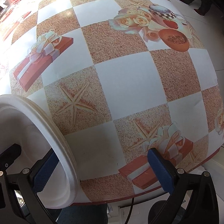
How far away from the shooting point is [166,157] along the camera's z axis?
112mm

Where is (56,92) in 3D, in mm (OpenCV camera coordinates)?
(-63, -23, 108)

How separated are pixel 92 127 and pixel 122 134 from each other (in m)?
0.032

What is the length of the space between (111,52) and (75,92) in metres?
0.060

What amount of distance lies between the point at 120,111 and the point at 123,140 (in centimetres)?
3.2

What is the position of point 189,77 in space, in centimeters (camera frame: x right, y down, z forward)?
(10.4, -4.7, 10.8)

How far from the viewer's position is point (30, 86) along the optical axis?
107mm

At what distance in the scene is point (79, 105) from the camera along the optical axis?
110 millimetres

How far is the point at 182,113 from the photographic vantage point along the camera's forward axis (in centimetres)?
11.1

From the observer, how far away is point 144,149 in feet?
0.368

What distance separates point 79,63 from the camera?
107mm

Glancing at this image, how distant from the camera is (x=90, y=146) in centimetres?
11.2

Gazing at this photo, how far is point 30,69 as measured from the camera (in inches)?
4.12

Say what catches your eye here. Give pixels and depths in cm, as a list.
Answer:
- table (130, 82): 10.9 cm

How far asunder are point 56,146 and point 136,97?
88 millimetres
